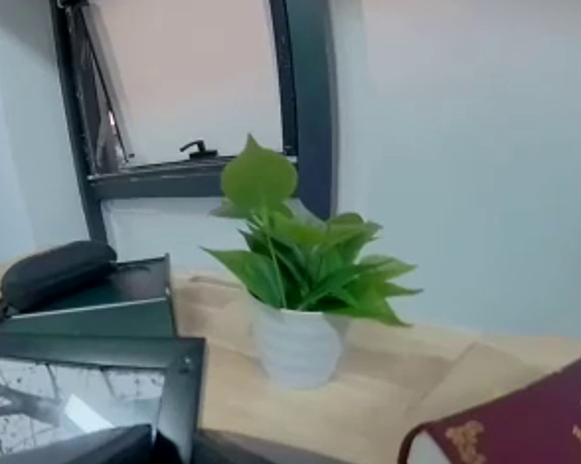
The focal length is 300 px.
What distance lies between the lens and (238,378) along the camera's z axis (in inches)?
10.89

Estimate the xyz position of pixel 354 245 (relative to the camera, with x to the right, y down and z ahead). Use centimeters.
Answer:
(5.8, 1.2, 28.3)

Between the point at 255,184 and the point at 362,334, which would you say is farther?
the point at 362,334

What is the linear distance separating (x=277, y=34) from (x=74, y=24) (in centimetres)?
81.7

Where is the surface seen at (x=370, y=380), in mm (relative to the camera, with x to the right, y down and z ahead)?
(88, 144, 289)

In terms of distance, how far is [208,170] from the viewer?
829 millimetres

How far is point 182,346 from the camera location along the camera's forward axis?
113mm

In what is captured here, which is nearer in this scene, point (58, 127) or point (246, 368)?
point (246, 368)

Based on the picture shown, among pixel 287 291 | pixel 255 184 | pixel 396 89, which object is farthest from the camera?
pixel 396 89

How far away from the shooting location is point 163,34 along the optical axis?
0.86 m

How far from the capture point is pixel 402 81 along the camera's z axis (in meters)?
0.68

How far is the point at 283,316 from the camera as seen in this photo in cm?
23.4

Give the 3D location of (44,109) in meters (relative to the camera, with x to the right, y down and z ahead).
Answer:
(-0.825, -0.493, 0.814)

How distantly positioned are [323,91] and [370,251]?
39.7 cm

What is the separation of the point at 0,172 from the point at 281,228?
1.17 meters

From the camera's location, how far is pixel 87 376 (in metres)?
0.10

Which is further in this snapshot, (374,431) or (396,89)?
(396,89)

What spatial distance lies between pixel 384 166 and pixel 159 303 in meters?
0.62

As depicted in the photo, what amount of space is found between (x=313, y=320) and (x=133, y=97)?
1.10 metres

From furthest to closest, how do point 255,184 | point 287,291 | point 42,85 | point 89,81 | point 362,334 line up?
point 89,81 > point 42,85 > point 362,334 > point 287,291 > point 255,184

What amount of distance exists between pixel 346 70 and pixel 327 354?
26.28 inches

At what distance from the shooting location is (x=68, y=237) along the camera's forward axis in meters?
0.93

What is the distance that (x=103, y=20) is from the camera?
0.90m
